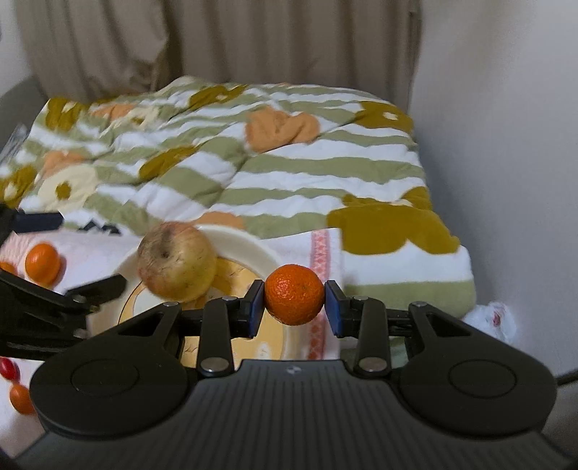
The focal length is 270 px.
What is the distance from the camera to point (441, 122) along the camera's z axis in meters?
0.775

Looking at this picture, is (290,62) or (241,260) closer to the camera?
(241,260)

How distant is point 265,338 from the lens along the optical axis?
0.688ft

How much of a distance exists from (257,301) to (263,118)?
2.374 ft

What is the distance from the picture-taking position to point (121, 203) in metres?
0.601

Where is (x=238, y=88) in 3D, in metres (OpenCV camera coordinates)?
(-0.232, -0.576, 1.047)

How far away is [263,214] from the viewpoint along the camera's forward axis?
0.502 m

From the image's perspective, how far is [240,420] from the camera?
3.9 cm

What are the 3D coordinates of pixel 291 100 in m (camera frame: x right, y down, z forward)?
(-0.004, -0.452, 0.933)

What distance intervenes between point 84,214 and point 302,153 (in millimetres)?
625

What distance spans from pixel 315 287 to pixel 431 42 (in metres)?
1.043

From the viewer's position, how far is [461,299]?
334 millimetres

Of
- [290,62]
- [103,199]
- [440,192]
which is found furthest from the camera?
[290,62]

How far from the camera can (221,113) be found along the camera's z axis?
2.869ft

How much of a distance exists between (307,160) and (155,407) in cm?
68.2

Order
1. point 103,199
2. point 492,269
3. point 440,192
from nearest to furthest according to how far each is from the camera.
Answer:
point 492,269, point 103,199, point 440,192

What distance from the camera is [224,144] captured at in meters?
0.666

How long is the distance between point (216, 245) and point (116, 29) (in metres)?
1.353

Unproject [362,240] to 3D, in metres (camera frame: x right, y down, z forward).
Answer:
(0.107, 0.028, 0.407)

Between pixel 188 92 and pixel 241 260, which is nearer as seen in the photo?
pixel 241 260

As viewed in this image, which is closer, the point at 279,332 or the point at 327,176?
the point at 279,332

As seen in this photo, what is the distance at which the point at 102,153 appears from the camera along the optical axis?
0.764 meters

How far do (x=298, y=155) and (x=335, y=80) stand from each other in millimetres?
699
